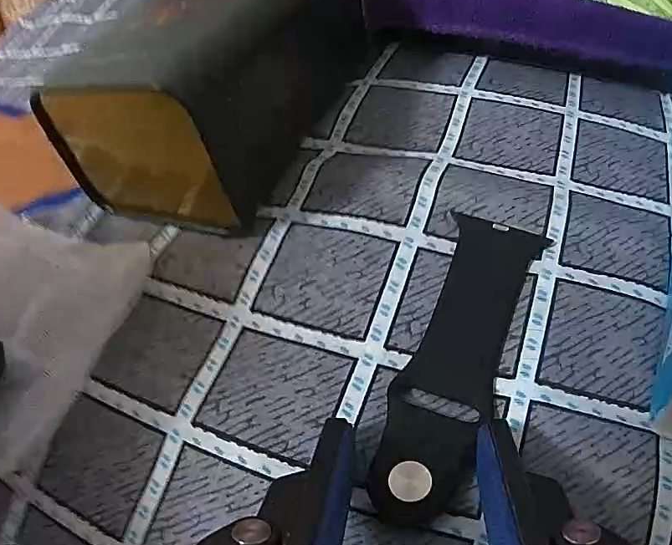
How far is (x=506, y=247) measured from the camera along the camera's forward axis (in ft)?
0.493

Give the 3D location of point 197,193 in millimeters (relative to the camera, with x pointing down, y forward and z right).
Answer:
(-25, 161, -45)

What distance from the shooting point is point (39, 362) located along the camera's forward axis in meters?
0.156

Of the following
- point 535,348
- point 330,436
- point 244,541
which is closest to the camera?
point 244,541

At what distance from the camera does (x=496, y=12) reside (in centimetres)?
18.8

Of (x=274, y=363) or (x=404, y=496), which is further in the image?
(x=274, y=363)

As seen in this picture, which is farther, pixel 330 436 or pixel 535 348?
pixel 535 348

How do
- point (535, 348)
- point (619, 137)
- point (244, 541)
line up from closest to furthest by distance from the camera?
1. point (244, 541)
2. point (535, 348)
3. point (619, 137)

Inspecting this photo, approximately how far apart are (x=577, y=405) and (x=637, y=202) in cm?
7.9

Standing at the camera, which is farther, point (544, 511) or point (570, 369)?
point (570, 369)

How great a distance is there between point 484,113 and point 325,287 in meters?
0.095

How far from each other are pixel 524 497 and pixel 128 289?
0.139 m

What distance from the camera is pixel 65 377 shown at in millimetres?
150

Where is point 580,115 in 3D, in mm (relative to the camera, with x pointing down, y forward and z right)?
(-63, 179, 93)

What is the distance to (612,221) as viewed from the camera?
14.9cm

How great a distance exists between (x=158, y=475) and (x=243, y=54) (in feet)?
0.396

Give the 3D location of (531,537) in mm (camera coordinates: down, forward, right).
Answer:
(43, 71, 30)

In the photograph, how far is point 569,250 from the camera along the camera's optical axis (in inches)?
5.74

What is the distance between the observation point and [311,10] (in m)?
0.166

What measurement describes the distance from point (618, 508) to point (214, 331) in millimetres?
121

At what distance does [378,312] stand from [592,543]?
0.296 feet

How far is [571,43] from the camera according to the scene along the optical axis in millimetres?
183

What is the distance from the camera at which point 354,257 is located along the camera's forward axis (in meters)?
0.158
